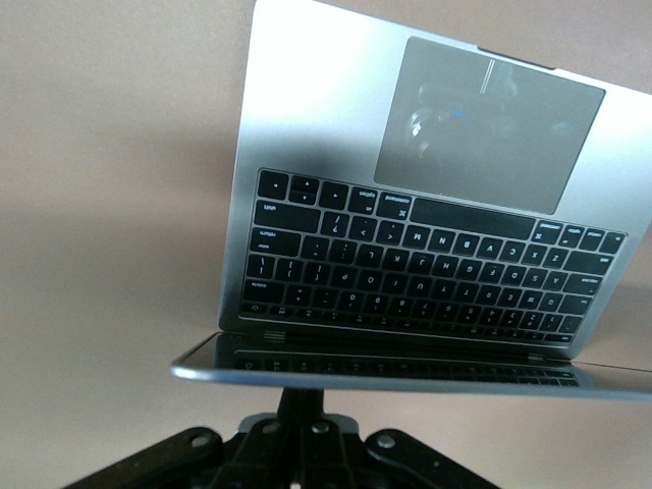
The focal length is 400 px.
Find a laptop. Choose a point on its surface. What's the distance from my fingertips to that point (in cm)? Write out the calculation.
Where the fingertips would meet: pixel (304, 398), depth ≈ 16.4 cm
Laptop: pixel (442, 194), depth ≈ 25.6 cm
Ahead = object depth - fingertip depth = 25.6 - 16.4 = 9.2 cm
Right of the fingertips ≈ 8.4 cm
Down from the fingertips ≈ -9.8 cm
Straight-line distance = √(ahead² + right² + down²) = √(9.2² + 8.4² + (-9.8)²) = 15.9 cm
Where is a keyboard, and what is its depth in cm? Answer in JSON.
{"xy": [344, 255], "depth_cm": 26.4}
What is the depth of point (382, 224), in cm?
25.8
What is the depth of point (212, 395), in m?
0.303
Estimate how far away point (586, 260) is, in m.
0.295
